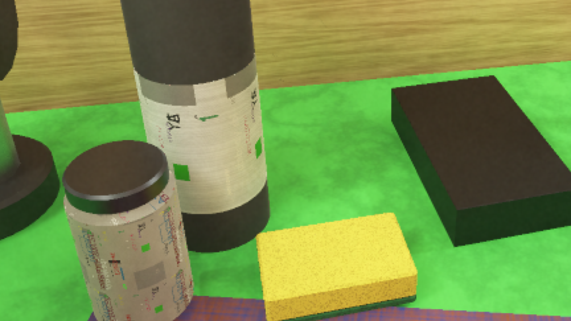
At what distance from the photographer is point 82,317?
0.568m

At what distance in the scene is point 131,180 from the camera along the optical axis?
48.6 centimetres

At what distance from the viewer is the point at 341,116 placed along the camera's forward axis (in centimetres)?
76.2

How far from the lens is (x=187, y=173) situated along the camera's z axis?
1.858ft

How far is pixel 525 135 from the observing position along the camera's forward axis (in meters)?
0.640

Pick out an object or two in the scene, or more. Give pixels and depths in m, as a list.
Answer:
- box (483, 160): 0.615 m
- bottle (194, 49): 0.505 m
- jar (128, 235): 0.489 m

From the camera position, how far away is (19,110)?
2.690 feet
